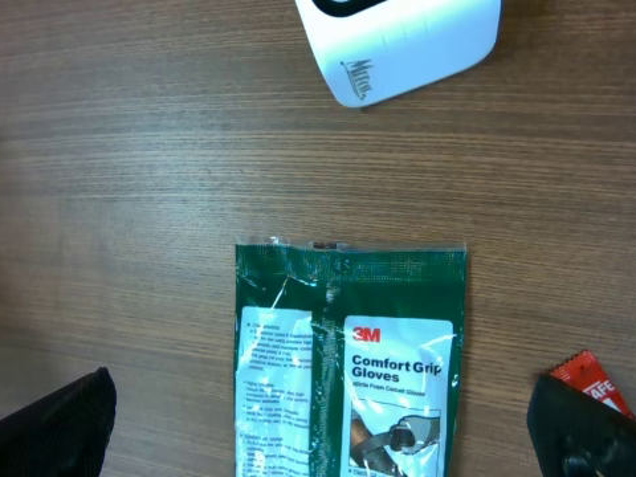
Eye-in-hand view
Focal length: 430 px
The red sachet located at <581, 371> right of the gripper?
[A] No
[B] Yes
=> [B] Yes
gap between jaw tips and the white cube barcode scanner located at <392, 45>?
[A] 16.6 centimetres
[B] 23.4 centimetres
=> [A] 16.6 centimetres
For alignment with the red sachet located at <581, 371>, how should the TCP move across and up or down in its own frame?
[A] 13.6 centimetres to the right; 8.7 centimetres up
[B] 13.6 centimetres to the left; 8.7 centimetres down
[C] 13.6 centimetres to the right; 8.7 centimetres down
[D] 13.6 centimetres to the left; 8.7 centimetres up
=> [C] 13.6 centimetres to the right; 8.7 centimetres down
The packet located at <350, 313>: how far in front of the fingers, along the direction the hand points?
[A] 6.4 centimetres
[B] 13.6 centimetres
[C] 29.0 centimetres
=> [B] 13.6 centimetres
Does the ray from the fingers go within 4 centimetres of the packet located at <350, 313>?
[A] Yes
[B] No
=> [B] No
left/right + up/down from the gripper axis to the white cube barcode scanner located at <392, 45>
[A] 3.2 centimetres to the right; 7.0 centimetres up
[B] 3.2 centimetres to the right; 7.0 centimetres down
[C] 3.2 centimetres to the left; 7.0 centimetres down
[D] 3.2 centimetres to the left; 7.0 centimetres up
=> [A] 3.2 centimetres to the right; 7.0 centimetres up
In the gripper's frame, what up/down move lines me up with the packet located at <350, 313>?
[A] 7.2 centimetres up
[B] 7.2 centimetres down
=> [B] 7.2 centimetres down
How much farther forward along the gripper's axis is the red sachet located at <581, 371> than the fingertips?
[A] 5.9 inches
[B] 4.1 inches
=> [B] 4.1 inches
